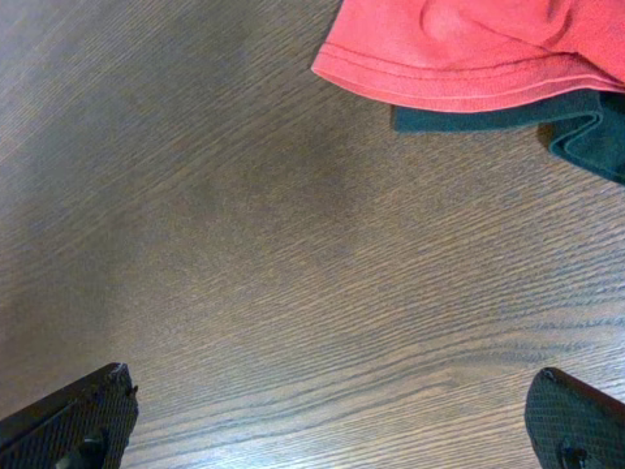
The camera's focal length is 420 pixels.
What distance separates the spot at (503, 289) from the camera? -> It's roughly 20.7 centimetres from the lens.
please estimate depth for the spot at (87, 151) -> The spot at (87, 151) sits about 32.2 centimetres away.
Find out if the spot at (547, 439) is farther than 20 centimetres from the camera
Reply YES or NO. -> NO.
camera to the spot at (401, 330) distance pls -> The depth is 22.9 centimetres.
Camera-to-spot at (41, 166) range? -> About 34.5 centimetres.
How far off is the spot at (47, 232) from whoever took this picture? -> Looks like 34.6 centimetres.
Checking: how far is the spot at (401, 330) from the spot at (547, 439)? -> Roughly 14.4 centimetres in a straight line.
